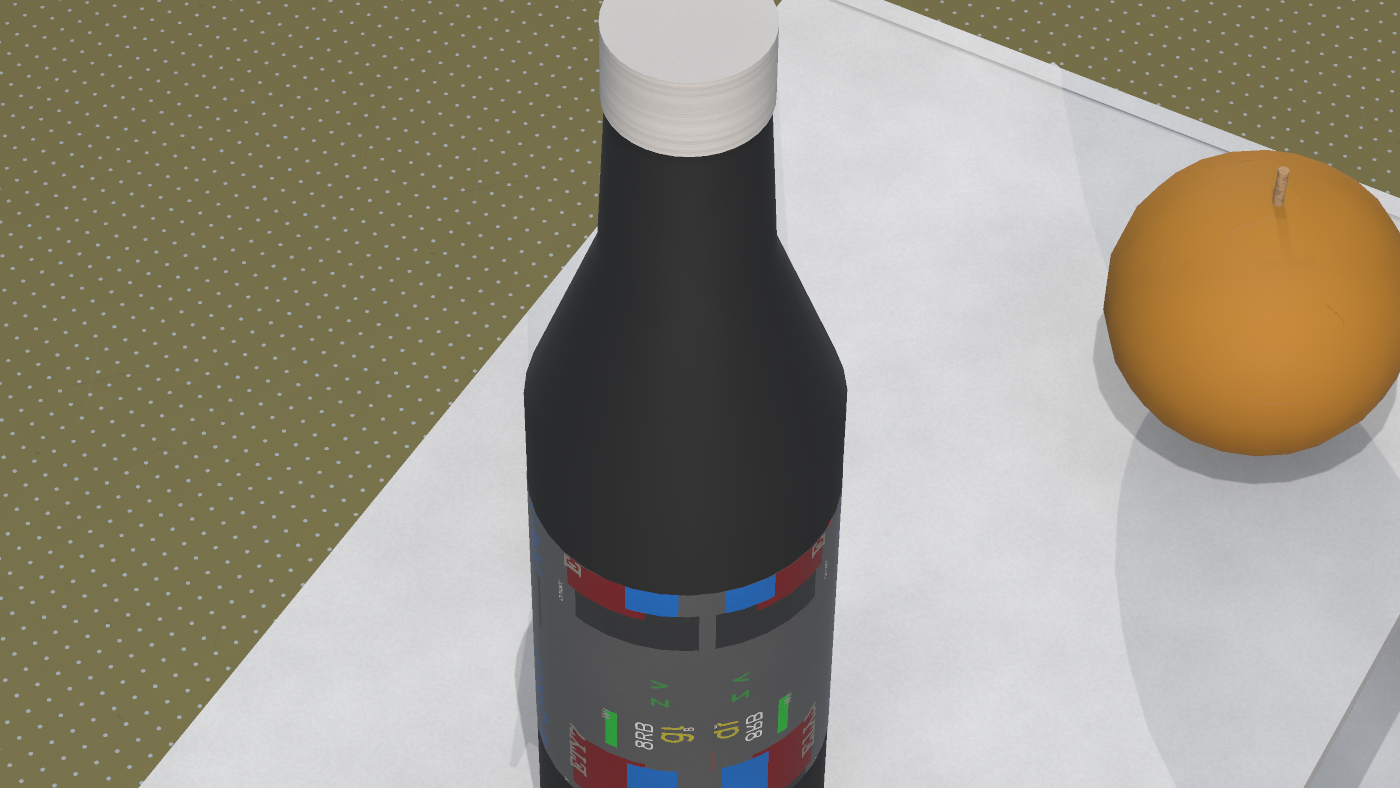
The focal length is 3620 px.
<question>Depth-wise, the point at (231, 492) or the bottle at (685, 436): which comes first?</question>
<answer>The bottle at (685, 436).</answer>
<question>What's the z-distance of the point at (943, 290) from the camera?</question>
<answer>About 87.6 cm.</answer>
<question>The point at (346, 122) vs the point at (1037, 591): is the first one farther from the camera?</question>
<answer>Yes.</answer>
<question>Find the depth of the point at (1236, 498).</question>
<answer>About 83.4 cm.</answer>
